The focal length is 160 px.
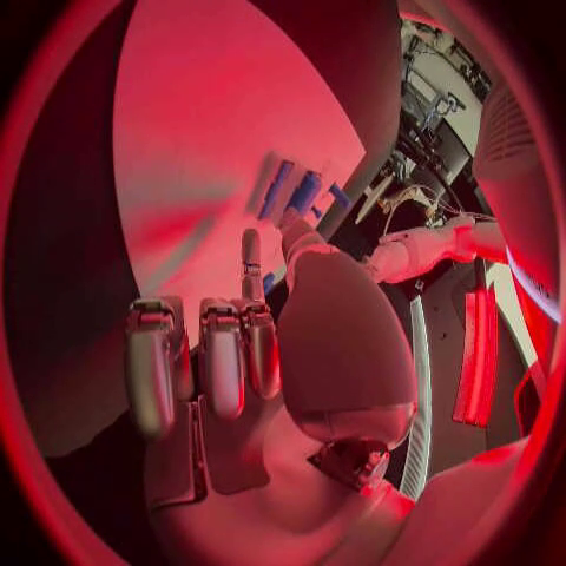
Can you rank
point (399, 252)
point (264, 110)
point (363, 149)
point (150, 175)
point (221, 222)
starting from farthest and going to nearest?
point (399, 252), point (363, 149), point (221, 222), point (264, 110), point (150, 175)

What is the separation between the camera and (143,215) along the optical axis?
0.071 meters

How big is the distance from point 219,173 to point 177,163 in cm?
3.3

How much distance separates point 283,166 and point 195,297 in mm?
156

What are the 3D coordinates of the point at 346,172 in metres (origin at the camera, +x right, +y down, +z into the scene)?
(0.137, -0.180, 0.282)

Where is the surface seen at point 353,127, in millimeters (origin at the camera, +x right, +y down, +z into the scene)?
(105, -176, 173)

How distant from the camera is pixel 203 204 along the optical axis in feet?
0.344

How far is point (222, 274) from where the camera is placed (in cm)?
19.6

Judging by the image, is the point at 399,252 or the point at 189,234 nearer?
the point at 189,234

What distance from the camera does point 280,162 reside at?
0.133 metres

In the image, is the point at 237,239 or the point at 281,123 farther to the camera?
the point at 237,239

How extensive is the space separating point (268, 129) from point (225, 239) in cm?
9.4

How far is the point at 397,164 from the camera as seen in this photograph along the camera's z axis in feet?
3.282

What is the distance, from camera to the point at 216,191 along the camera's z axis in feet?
0.347

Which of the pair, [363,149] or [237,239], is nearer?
[237,239]

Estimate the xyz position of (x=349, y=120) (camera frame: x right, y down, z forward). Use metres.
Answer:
(0.091, -0.168, 0.155)

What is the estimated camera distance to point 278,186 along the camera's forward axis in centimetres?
13.5

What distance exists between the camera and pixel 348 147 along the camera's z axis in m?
0.208

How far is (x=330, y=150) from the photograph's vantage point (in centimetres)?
17.9

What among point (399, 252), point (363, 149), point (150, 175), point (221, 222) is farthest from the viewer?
point (399, 252)

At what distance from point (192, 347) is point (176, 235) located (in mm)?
257

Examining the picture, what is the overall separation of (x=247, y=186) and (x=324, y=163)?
5.14 inches

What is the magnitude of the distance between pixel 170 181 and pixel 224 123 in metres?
0.042
